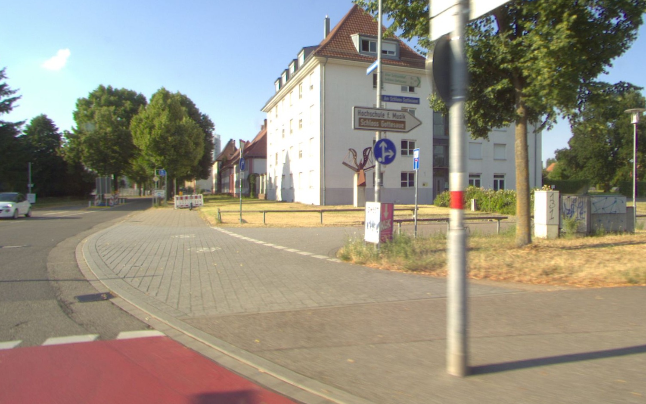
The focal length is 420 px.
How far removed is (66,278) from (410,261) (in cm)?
628

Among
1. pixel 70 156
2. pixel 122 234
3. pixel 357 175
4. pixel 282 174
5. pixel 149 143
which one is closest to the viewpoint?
pixel 122 234

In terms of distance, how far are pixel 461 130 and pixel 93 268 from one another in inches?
1379

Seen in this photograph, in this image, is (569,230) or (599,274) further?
(569,230)

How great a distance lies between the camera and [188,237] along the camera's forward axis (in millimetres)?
14615

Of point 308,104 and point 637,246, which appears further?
point 308,104

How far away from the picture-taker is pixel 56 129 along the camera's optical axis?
68.9 m

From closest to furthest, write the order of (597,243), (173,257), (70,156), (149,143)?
(173,257), (597,243), (149,143), (70,156)

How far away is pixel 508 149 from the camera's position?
131 feet

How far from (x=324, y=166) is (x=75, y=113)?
53693mm

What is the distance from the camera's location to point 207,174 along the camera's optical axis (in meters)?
72.7

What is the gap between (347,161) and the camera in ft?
115

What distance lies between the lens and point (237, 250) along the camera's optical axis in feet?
36.8

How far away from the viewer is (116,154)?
2406 inches

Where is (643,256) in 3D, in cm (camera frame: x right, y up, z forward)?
(689, -112, 868)

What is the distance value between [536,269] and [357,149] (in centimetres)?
2843

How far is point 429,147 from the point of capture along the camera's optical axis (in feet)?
122

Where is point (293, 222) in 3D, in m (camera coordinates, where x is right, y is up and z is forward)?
(-1.35, -0.94, 19.95)

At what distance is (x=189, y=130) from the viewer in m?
41.6

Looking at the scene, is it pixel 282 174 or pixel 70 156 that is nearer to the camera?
pixel 282 174

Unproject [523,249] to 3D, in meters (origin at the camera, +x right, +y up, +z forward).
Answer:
(4.67, -1.07, 9.58)

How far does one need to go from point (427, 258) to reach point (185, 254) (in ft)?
19.1

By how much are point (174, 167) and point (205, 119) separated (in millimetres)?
32311
